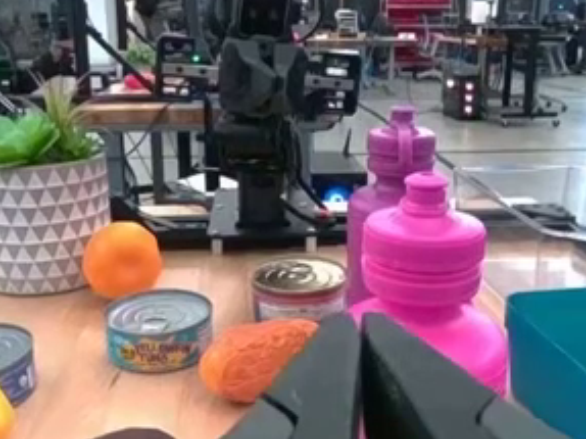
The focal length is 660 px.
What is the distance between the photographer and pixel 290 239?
2.509 ft

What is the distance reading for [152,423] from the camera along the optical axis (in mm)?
439

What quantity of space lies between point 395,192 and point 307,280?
147 mm

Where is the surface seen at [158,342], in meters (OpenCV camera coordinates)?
(-0.101, 0.091, 0.497)

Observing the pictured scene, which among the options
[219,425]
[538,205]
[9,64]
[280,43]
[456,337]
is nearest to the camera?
[456,337]

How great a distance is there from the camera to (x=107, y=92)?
6.932 ft

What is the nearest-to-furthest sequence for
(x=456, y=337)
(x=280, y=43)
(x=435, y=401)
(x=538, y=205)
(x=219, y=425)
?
(x=435, y=401) < (x=456, y=337) < (x=219, y=425) < (x=280, y=43) < (x=538, y=205)

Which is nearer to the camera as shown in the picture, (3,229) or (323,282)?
(323,282)

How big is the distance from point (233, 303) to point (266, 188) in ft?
0.615

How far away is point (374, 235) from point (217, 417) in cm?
24.5

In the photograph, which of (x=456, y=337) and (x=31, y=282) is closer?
(x=456, y=337)

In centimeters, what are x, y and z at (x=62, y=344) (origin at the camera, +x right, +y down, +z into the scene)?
(-19.1, 10.3, 55.1)

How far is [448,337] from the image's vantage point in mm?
252

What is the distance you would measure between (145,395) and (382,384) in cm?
41.7

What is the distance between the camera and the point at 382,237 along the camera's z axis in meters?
0.251

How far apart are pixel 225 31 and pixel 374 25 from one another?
5.501m

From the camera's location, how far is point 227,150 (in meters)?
0.745

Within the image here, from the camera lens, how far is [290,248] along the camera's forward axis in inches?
30.43

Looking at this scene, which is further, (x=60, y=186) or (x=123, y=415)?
(x=60, y=186)

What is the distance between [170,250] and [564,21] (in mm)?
5936

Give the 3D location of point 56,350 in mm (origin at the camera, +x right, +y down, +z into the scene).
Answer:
(-192, 106, 539)

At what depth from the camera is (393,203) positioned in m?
0.451

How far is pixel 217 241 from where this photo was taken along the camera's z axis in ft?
2.483
